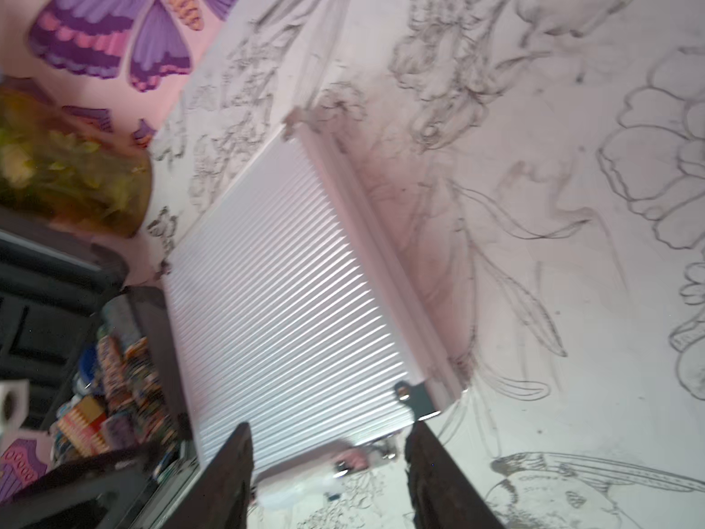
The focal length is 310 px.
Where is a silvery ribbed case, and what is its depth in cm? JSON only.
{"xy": [302, 327], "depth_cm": 19.7}
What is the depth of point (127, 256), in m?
0.502
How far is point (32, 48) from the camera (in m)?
0.379
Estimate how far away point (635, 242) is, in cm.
15.8
